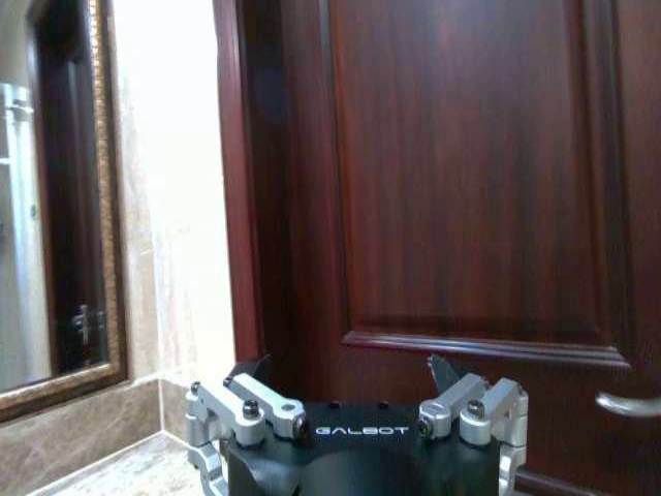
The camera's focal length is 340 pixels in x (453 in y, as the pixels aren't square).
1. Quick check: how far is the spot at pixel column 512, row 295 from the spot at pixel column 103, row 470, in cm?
91.1 cm
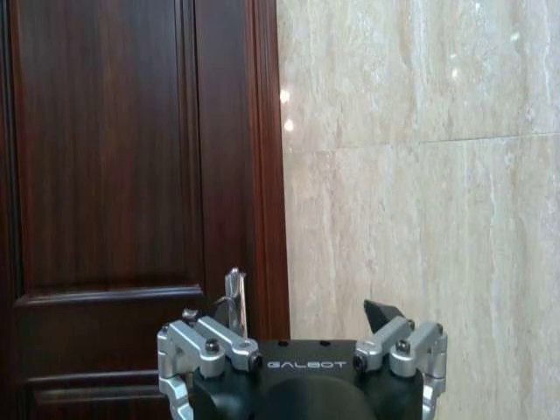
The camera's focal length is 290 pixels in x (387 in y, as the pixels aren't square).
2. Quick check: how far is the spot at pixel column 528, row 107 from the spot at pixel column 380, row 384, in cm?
56.1 cm
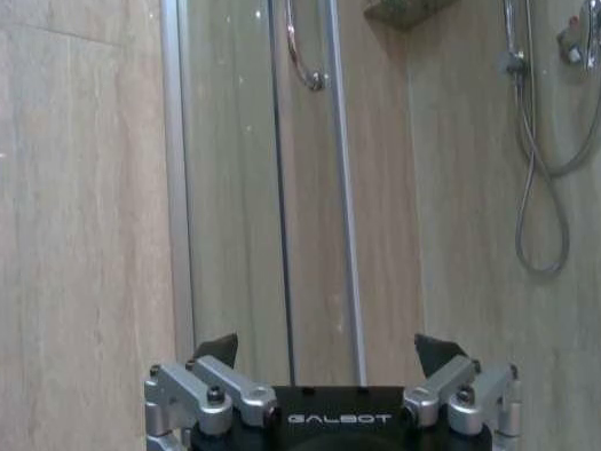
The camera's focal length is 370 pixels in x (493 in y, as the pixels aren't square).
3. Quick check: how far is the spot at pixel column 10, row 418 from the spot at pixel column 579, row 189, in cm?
128.2 cm
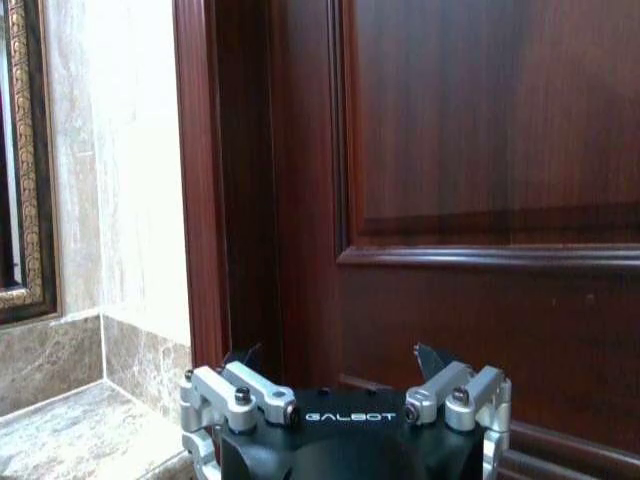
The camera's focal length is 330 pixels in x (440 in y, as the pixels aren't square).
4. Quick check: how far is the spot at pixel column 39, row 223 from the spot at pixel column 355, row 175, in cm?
62.2 cm
